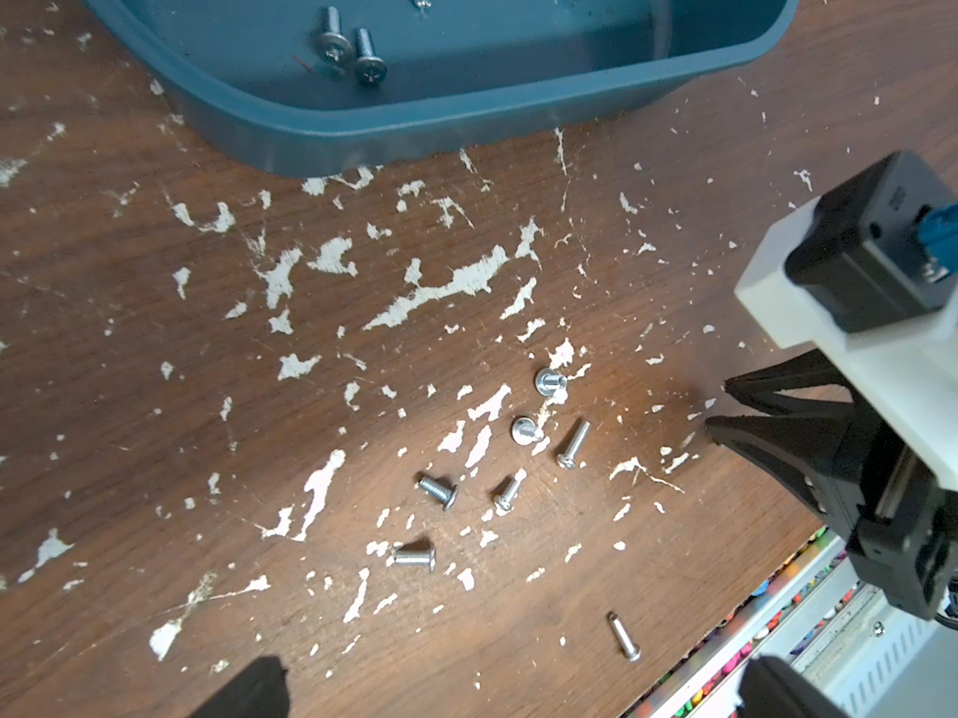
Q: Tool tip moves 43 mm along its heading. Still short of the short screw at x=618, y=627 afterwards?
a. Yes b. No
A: a
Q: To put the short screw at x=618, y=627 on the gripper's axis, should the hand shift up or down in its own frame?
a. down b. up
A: a
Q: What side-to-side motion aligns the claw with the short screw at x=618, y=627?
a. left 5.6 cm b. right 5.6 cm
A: b
